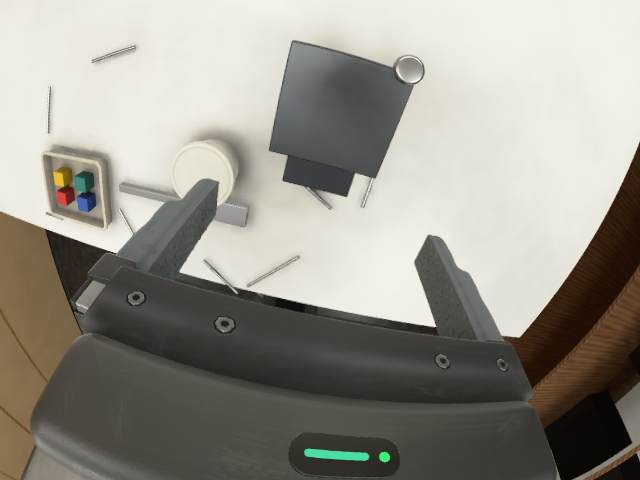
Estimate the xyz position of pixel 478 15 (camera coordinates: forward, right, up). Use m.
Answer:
(0.283, 0.213, 0.302)

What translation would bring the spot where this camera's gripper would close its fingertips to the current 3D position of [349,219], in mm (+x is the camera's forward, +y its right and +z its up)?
(306, 44, 23)

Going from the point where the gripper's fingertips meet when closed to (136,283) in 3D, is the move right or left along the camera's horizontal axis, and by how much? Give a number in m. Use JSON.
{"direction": "left", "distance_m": 0.043}

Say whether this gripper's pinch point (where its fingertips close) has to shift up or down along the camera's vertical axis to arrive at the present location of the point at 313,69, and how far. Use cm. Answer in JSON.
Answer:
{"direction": "up", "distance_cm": 14.7}

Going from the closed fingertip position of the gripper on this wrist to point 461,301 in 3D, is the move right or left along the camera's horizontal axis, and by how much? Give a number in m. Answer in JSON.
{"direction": "right", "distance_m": 0.055}

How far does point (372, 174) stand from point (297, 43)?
15.6 cm

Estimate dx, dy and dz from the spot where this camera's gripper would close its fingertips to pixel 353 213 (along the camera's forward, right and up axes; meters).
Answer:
(0.300, 0.049, 0.032)

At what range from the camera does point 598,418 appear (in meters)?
0.91

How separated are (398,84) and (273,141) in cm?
13.8

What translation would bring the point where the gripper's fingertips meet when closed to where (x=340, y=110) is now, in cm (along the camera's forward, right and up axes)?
(11.7, 1.8, 11.6)

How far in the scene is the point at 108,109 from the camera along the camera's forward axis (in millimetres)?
361

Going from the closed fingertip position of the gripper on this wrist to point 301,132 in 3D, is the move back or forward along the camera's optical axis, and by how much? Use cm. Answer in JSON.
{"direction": "forward", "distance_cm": 13.6}

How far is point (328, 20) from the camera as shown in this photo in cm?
30.6

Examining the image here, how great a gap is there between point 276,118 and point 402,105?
0.12 metres

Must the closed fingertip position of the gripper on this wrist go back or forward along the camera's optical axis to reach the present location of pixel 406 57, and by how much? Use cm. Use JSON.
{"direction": "forward", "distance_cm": 7.4}

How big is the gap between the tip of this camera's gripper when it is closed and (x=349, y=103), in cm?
16.7

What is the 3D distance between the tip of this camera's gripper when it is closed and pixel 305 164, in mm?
196

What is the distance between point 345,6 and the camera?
295mm

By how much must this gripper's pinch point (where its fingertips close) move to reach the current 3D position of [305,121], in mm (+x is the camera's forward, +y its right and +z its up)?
(127, -16, 109)

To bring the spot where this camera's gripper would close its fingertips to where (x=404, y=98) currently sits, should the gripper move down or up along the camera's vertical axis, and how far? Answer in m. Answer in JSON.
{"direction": "up", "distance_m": 0.126}
